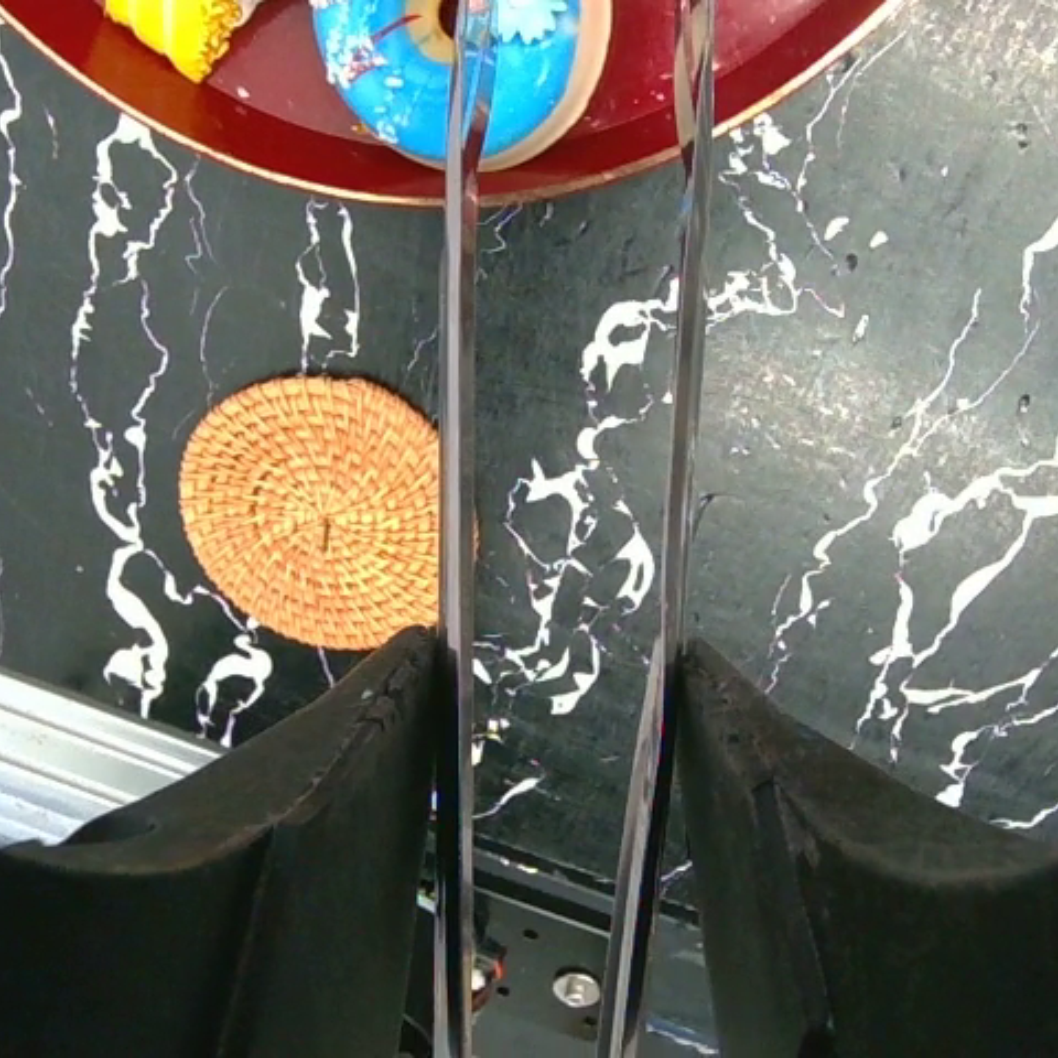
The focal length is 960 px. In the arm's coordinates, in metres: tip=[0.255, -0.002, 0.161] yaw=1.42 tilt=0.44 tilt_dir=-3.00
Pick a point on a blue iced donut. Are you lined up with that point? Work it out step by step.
Blue iced donut: pixel (389, 49)
Where the gripper would land: (628, 381)
Offset right in the picture ≈ -0.054 m
Offset up in the picture ≈ 0.087 m
Picture right, in the arm's axes = (cos(yaw), sin(yaw)) = (cos(1.42), sin(1.42)) = (0.150, 0.989)
Picture up, in the arm's axes = (-sin(yaw), cos(yaw)) = (-0.989, 0.150)
Move = offset right · picture right + offset up · picture up = -0.054 · (0.150, 0.989) + 0.087 · (-0.989, 0.150) = (-0.094, -0.040) m
Goal = tip + move = (0.255, -0.002) + (-0.094, -0.040) = (0.161, -0.042) m
Distance to move = √((-0.094)² + (-0.040)²) = 0.102 m
Lined up (within 0.02 m)? 0.102 ≥ 0.02, so no
